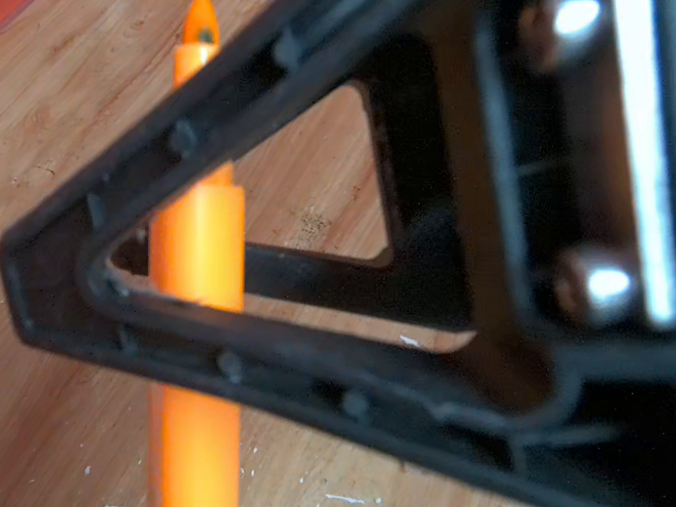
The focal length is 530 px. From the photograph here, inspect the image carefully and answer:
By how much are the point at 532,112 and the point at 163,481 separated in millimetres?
67

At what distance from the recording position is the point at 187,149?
61 millimetres

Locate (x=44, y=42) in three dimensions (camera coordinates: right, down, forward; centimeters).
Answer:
(-31.7, -21.8, 52.5)

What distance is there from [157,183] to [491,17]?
0.123 feet

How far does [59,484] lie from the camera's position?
29.5 cm

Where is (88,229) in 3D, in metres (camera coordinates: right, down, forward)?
(-0.033, -0.003, 0.065)

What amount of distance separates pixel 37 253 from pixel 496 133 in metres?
0.06

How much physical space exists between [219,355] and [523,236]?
3.6 centimetres

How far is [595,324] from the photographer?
0.06m

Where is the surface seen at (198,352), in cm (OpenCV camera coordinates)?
(-1.9, 1.2, 7.0)

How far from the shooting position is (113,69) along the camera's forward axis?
0.51m

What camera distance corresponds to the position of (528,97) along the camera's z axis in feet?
0.20

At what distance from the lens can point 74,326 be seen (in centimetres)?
6.8

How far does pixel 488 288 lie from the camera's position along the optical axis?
6.7cm

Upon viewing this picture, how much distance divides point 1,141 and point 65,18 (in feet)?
0.60

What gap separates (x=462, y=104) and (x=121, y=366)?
5.1cm

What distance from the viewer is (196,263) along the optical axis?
7.7 cm

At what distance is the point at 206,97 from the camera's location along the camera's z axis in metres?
0.06
